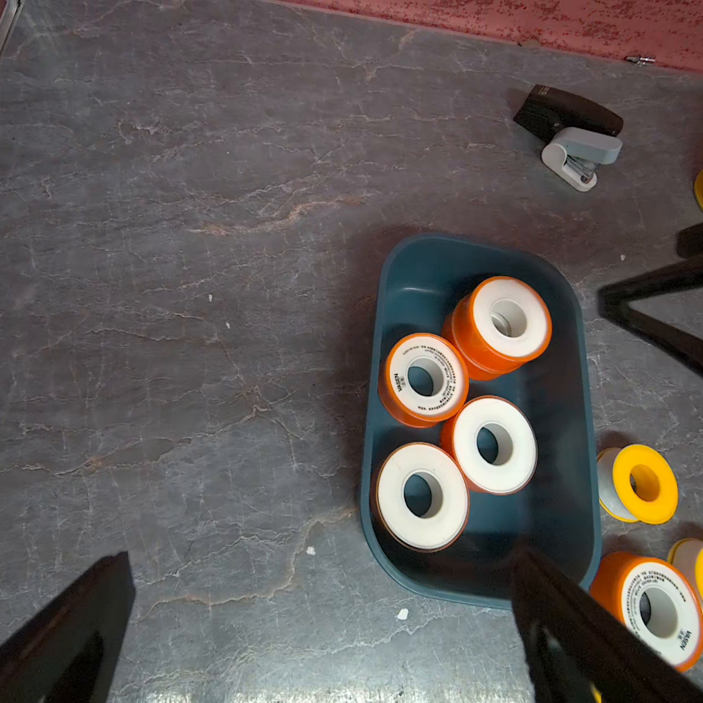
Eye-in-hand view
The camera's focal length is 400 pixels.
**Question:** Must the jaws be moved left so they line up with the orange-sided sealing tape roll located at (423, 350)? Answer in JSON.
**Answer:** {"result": false}

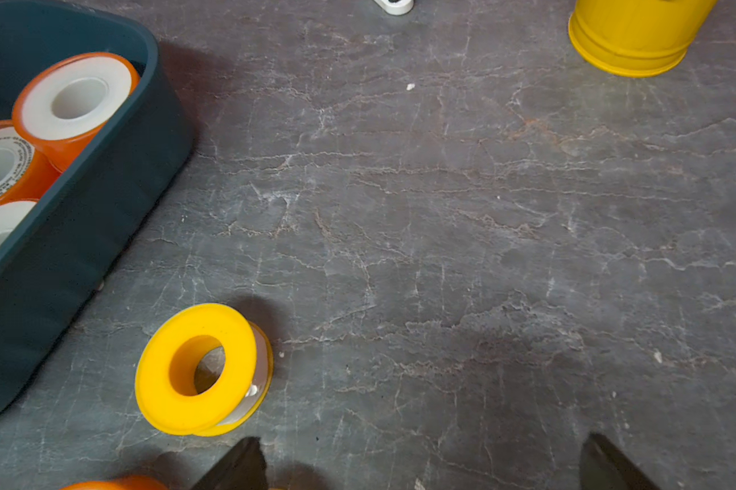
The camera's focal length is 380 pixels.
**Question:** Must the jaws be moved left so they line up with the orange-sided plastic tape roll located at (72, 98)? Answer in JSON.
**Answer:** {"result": true}

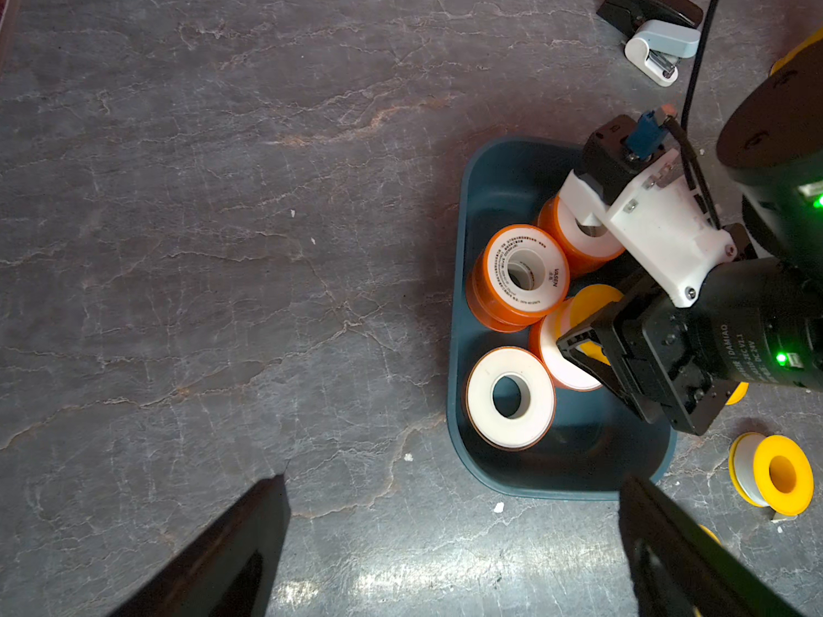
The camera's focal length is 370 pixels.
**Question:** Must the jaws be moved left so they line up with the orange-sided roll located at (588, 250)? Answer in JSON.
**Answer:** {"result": false}

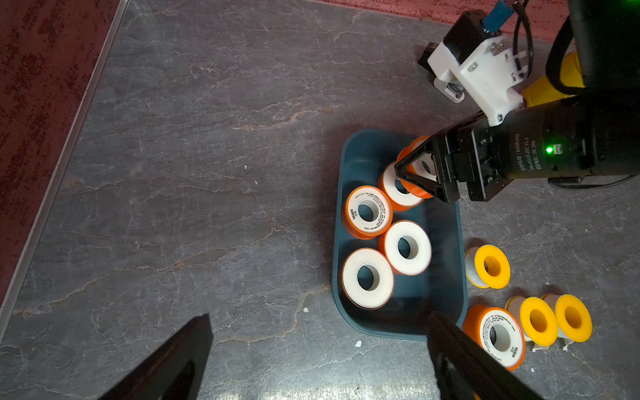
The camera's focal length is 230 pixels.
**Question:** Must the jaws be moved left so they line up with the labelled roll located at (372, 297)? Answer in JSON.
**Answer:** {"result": false}

